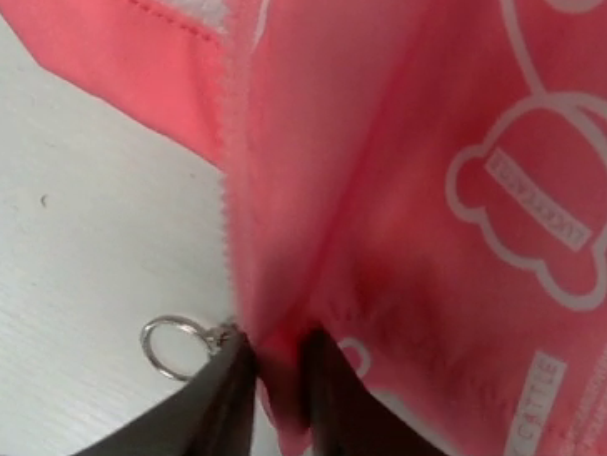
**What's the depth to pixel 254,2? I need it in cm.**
Maybe 12.0 cm.

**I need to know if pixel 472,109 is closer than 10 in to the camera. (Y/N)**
Y

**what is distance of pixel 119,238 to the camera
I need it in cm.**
Roughly 15.9 cm.

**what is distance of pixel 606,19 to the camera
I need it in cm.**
Roughly 10.9 cm.

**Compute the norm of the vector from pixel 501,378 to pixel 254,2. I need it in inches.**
3.6 in or so.

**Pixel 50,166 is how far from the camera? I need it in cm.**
Maybe 15.7 cm.

